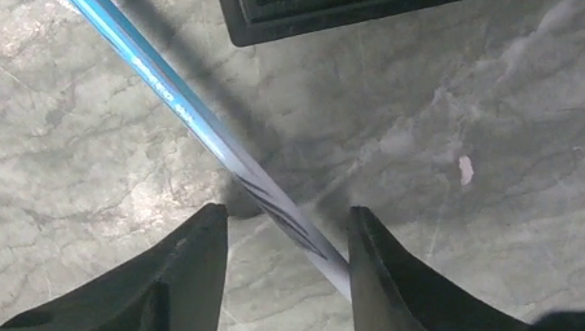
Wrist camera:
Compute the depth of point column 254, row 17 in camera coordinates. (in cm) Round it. Approximately 11 cm.
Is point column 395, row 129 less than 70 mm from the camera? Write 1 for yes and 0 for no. 0
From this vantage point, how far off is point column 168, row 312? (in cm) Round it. It's about 9 cm away.
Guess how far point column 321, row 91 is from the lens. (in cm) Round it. The camera is 14 cm from point column 321, row 91.
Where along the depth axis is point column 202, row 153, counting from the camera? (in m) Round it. 0.15 m from the camera.
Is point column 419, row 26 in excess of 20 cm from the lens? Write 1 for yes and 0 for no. 0
